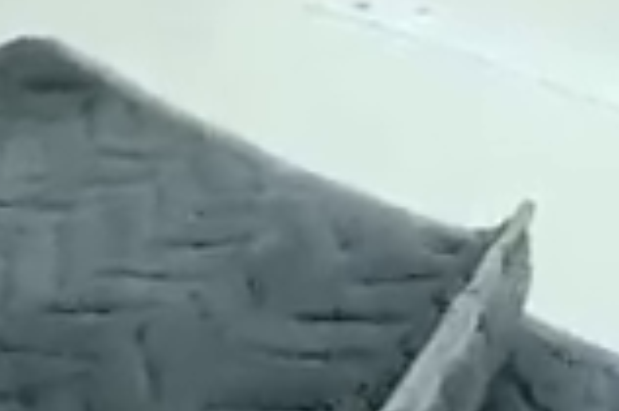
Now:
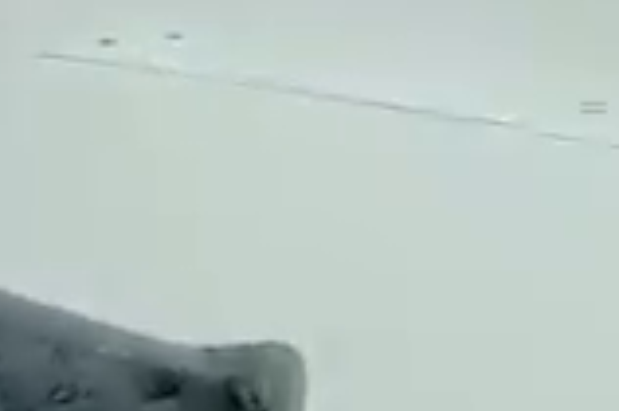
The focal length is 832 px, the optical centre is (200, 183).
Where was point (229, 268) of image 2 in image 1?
[481, 187]
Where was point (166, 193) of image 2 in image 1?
[428, 129]
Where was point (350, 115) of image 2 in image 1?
[565, 98]
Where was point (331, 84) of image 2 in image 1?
[549, 72]
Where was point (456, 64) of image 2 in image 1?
out of view
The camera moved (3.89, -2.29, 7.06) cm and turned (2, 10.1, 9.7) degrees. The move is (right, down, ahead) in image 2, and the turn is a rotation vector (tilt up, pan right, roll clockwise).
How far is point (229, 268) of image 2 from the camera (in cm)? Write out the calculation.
Same point in image 1: (481, 187)
Lens distortion: too large to triangulate
Estimated depth ≈ 21.4 cm
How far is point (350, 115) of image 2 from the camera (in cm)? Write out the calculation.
Same point in image 1: (565, 98)
Lens distortion: too large to triangulate
Estimated depth ≈ 31.4 cm
